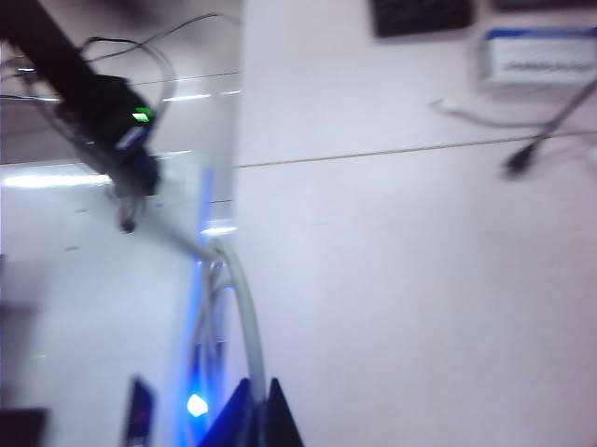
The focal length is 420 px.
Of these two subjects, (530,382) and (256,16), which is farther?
(256,16)

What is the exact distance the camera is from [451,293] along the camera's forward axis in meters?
0.42

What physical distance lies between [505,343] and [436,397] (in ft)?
0.27

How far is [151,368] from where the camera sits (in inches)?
16.40

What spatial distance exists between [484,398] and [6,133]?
1937mm

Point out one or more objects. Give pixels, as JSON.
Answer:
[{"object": "pale cord", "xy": [244, 318]}]

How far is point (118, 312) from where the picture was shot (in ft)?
1.47

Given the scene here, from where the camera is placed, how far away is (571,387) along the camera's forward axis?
1.226 ft

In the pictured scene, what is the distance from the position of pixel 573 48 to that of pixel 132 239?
0.59 metres

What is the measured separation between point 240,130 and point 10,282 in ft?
1.05

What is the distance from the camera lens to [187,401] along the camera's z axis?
39.8 cm

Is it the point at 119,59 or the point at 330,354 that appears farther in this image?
the point at 119,59

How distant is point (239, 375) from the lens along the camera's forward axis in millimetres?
403

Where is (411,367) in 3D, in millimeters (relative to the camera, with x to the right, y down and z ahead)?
(100, 135, 395)

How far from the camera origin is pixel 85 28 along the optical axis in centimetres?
200.4

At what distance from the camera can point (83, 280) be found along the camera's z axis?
1.548 feet

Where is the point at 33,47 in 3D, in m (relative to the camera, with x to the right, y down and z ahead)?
(-0.226, -0.146, 0.354)

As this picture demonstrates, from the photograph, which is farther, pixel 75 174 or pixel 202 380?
pixel 75 174
